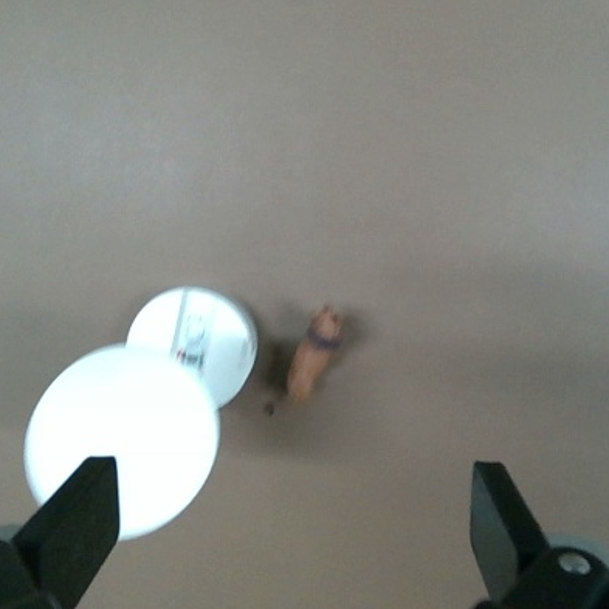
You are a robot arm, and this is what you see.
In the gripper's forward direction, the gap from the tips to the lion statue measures 361 mm.
